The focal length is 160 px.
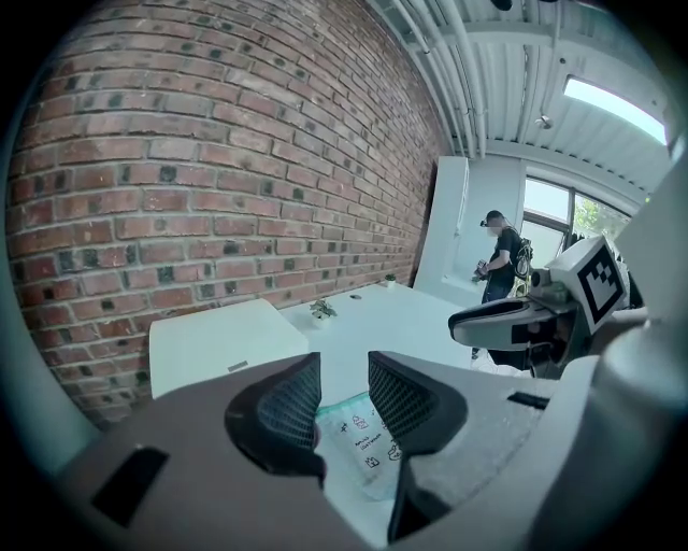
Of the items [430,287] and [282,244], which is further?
[430,287]

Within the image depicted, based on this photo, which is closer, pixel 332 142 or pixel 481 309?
pixel 481 309

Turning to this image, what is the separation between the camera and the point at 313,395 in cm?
9.4

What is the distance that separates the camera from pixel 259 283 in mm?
484

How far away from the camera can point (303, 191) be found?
497 millimetres

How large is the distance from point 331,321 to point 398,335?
236 mm

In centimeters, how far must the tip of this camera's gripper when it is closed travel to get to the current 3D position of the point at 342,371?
30.0

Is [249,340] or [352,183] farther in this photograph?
[352,183]

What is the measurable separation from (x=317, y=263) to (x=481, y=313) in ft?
1.865

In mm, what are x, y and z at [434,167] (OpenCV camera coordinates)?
(903, -1076, 1339)

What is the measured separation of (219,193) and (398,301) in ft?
2.757

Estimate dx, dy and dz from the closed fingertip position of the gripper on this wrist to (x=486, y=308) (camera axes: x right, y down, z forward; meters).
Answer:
(0.141, -0.018, 0.028)

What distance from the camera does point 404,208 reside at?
1.072 meters

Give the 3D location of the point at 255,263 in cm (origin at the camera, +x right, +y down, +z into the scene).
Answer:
(-26.9, -3.4, 45.5)

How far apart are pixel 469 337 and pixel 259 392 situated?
182mm

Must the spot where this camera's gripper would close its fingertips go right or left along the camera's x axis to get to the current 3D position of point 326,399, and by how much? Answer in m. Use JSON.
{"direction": "left", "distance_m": 0.044}

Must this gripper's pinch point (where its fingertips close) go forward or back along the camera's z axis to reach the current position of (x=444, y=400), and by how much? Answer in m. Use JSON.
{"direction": "back", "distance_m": 0.060}

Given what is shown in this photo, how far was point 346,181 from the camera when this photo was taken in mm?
618

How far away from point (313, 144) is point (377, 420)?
0.751 meters

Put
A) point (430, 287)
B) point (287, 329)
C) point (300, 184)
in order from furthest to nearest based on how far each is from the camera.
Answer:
point (430, 287) > point (300, 184) > point (287, 329)

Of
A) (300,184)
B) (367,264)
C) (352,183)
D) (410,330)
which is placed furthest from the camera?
(367,264)

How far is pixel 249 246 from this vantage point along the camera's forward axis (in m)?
0.429

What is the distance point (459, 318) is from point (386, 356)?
4.50 inches

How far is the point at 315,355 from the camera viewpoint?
0.334 ft

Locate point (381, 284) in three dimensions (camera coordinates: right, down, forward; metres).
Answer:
(0.238, 0.066, 1.048)

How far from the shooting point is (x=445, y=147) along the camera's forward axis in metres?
1.497

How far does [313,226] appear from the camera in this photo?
573 millimetres
